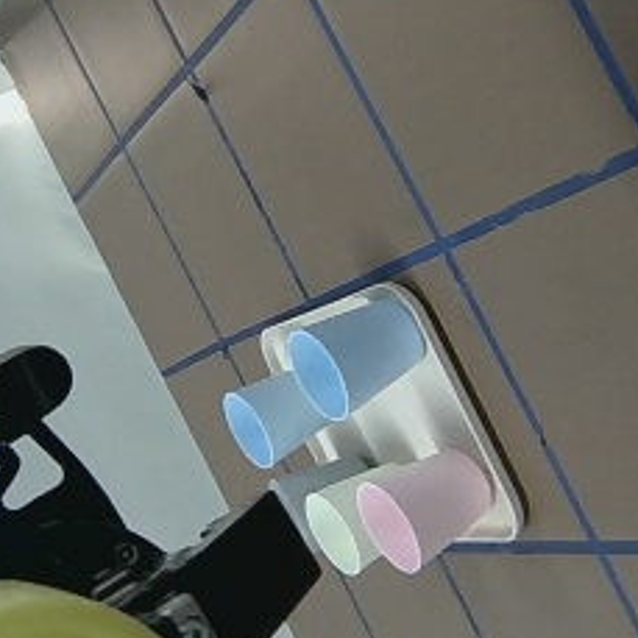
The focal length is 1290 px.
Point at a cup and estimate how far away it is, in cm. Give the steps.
Position in the image: (352, 355)
Endpoints: (302, 382), (419, 324)
Size in pixels = sqrt((419 - 302)**2 + (382 - 324)**2) = 131 px
Physical size ~ 10.1 cm
Depth = focal length * physical size / size in pixels = 1290 * 10.1 / 131 = 99.5 cm
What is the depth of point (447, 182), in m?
0.88
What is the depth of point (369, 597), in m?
1.32
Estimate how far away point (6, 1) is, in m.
1.50
